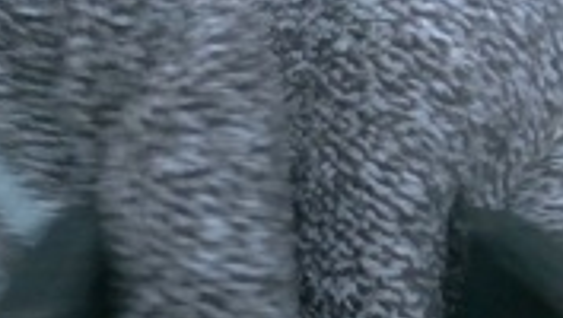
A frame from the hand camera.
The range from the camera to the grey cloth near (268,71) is 86 millimeters.
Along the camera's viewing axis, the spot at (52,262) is 73 millimeters out.
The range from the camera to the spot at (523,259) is 79 millimeters.
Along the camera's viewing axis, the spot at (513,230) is 85 millimeters out.
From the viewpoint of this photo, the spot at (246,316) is 73 millimeters away.
